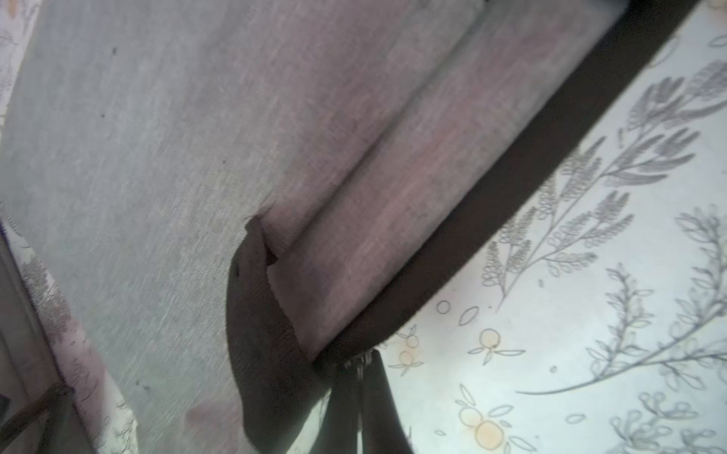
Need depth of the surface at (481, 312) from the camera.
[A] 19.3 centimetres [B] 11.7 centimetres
[B] 11.7 centimetres
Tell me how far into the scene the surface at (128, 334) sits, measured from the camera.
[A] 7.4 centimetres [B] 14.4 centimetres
[B] 14.4 centimetres
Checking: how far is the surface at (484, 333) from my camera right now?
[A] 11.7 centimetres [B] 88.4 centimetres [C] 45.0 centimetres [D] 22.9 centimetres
[A] 11.7 centimetres
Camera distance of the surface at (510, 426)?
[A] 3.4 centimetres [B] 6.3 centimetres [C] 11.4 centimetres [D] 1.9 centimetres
[C] 11.4 centimetres
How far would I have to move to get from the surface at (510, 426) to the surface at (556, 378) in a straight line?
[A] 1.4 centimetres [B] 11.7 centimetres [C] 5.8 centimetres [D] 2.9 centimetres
[D] 2.9 centimetres
